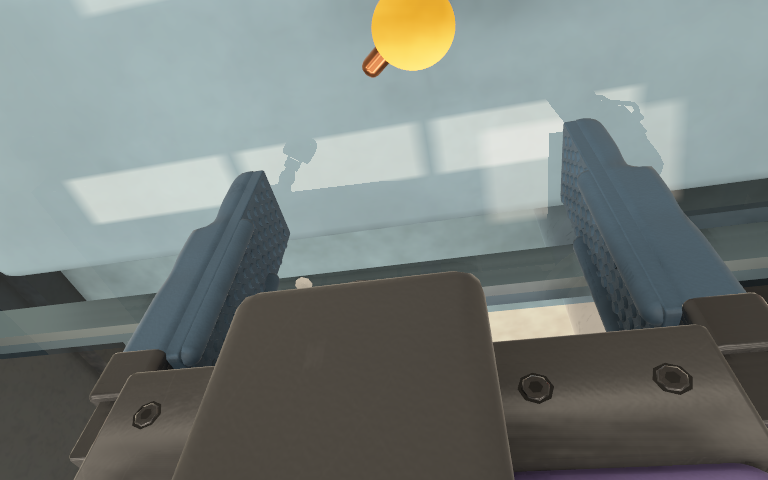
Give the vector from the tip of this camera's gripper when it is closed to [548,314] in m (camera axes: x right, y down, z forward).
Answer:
(0.607, 0.298, 1.603)

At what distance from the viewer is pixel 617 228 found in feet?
0.33

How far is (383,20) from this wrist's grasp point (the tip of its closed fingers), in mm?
177

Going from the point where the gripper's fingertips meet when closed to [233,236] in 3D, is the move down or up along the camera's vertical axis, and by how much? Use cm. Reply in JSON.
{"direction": "down", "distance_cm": 1.8}

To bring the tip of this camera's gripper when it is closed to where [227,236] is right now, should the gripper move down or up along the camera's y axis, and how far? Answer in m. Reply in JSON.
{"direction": "down", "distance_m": 0.018}

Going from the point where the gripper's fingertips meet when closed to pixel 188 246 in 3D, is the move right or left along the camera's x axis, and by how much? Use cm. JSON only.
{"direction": "left", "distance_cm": 6.3}

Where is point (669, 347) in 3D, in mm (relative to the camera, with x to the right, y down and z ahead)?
(40, 15, 67)

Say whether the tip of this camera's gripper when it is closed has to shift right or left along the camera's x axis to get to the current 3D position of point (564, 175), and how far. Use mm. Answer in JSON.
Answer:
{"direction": "right", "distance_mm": 46}

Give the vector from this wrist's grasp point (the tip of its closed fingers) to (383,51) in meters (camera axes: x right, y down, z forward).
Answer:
(-0.010, -0.102, 0.145)

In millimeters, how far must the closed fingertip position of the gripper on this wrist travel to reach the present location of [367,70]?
187

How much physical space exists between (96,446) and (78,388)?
2.18 metres

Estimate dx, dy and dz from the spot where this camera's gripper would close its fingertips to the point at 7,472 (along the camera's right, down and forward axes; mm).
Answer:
(-1238, 778, 1376)

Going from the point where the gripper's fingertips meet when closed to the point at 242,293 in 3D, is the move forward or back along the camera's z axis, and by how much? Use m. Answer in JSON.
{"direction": "back", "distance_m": 0.026}

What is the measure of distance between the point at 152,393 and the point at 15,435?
6.609 feet

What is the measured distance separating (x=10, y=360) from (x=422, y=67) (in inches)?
74.42

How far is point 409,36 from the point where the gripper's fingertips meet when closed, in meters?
0.18

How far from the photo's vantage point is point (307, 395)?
0.153 feet

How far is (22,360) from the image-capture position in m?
1.63

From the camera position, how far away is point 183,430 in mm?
72

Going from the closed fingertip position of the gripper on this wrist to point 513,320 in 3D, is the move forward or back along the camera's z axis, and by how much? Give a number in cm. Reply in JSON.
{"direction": "forward", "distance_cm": 163.4}
